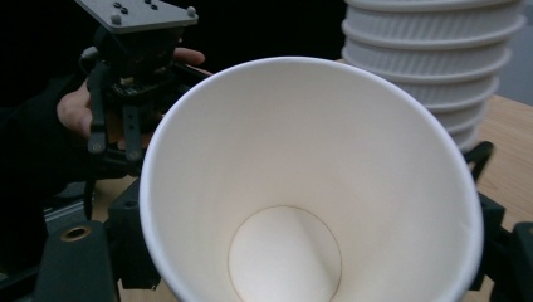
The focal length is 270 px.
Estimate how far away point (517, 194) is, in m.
0.273
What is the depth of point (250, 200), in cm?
11.9
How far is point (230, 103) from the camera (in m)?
0.086
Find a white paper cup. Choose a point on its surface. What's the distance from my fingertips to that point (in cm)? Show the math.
Where the fingertips would meet: at (287, 166), depth ≈ 11.2 cm
White paper cup: at (308, 183), depth ≈ 11.3 cm
Forward = object depth - fingertip depth = 11.3 - 11.2 = 0.1 cm
Right of the fingertips ≈ 0.9 cm
Down from the fingertips ≈ 0.7 cm
Total distance = √(forward² + right² + down²) = √(0.1² + 0.9² + 0.7²) = 1.1 cm
